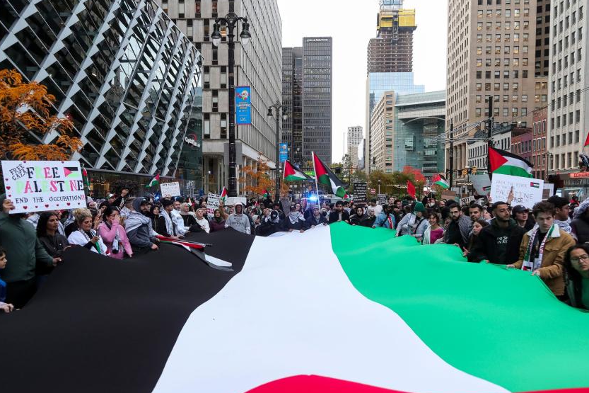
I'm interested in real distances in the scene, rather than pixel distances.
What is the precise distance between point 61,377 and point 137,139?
53783 millimetres

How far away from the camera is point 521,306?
5.36 meters

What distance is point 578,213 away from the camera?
920 cm

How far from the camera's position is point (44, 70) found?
37.3m

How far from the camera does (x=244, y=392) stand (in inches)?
145

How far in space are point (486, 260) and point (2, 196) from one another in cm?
690

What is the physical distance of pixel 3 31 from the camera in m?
32.2

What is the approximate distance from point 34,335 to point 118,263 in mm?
2116

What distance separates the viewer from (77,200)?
28.6 feet

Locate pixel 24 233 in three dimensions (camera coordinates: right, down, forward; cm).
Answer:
(-352, 48, 647)

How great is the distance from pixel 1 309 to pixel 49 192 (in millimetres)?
3164

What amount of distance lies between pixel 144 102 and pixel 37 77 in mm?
19116

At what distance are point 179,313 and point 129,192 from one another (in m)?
9.41

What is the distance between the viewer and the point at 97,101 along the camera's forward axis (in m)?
45.5

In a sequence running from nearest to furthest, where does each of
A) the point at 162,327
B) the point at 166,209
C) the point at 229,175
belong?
the point at 162,327, the point at 166,209, the point at 229,175

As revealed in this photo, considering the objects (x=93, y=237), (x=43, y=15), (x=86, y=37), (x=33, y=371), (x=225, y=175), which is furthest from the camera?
(x=225, y=175)

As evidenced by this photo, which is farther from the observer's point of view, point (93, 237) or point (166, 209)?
point (166, 209)

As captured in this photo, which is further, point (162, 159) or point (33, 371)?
point (162, 159)

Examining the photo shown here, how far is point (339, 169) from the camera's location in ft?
104

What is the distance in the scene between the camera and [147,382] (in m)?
4.03

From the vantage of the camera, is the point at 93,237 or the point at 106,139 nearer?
the point at 93,237

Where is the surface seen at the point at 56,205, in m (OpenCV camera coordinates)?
(-3.95, 0.15, 8.22)

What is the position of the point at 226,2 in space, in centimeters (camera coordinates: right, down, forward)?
(-999, -2847, 7367)
